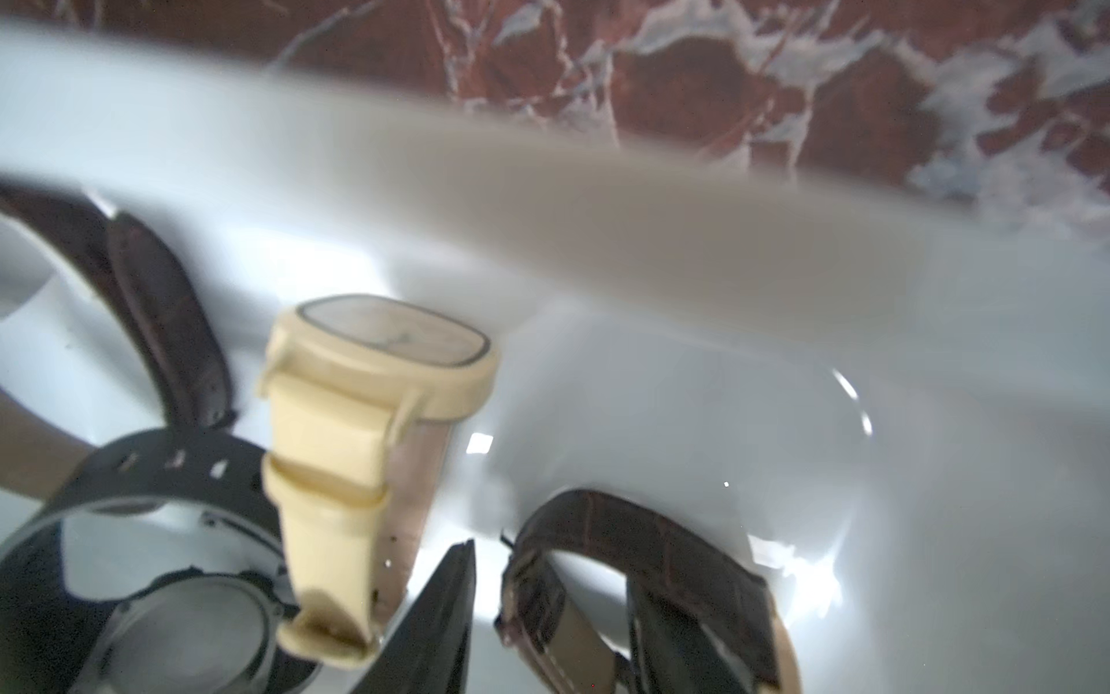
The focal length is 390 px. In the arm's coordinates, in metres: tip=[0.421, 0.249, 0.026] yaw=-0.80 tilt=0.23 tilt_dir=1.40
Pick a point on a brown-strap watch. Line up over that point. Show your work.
Brown-strap watch: at (661, 558)
Spot straight below the gripper: (547, 564)
Offset right in the image ≈ 0.025 m
Offset up in the image ≈ 0.015 m
Image right, in the arm's axes = (cos(yaw), sin(yaw)) = (cos(-0.80), sin(-0.80)) = (0.697, -0.717)
Image up, in the arm's axes = (-sin(yaw), cos(yaw)) = (0.717, 0.697)
Move = offset right × image right + offset up × image up = 0.025 × (0.697, -0.717) + 0.015 × (0.717, 0.697) = (0.028, -0.007) m
New position = tip + move = (0.421, 0.249) + (0.028, -0.007) = (0.449, 0.242) m
Distance to move = √(0.028² + (-0.007)²) = 0.029 m
Already lined up (within 0.02 m)? 0.029 ≥ 0.02, so no
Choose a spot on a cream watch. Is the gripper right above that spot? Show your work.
Cream watch: at (384, 384)
Spot straight below the gripper: (547, 564)
Offset right in the image ≈ -0.018 m
Offset up in the image ≈ 0.055 m
Image right, in the arm's axes = (cos(yaw), sin(yaw)) = (cos(-0.80), sin(-0.80)) = (0.697, -0.717)
Image up, in the arm's axes = (-sin(yaw), cos(yaw)) = (0.717, 0.697)
Move = offset right × image right + offset up × image up = -0.018 × (0.697, -0.717) + 0.055 × (0.717, 0.697) = (0.027, 0.051) m
New position = tip + move = (0.421, 0.249) + (0.027, 0.051) = (0.448, 0.300) m
Distance to move = √(0.027² + 0.051²) = 0.058 m
Lined up (within 0.02 m)? 0.058 ≥ 0.02, so no
